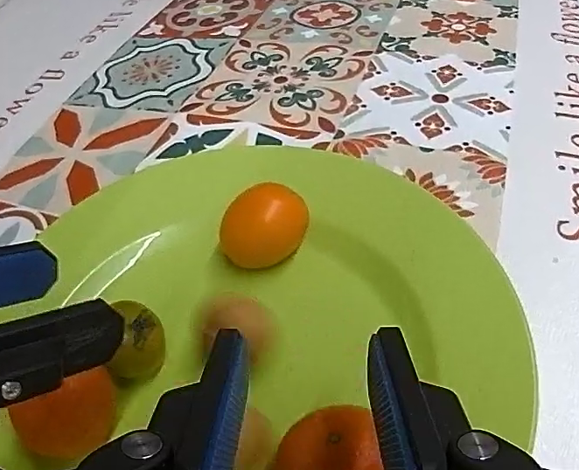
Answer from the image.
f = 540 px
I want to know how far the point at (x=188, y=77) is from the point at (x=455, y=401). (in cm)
My estimate is 30.2 cm.
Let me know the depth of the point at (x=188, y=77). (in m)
The camera is 0.346 m from the point at (x=188, y=77).
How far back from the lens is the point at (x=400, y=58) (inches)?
12.9 in or so.
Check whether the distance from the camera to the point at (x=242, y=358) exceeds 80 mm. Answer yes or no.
Yes
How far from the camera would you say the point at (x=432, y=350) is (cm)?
About 18.2 cm.
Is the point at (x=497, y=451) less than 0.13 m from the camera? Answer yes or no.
Yes
